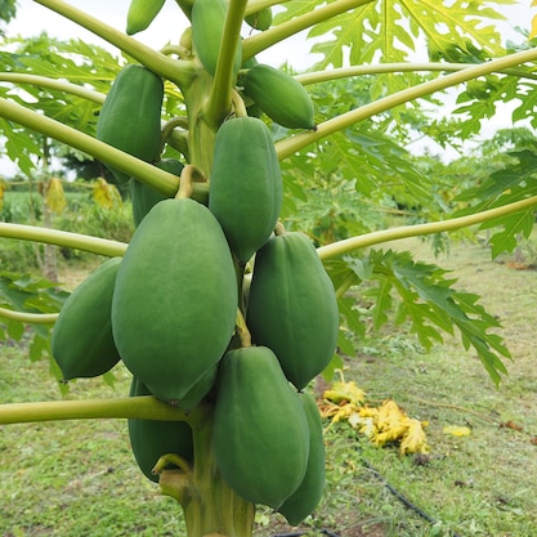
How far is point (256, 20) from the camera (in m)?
1.331
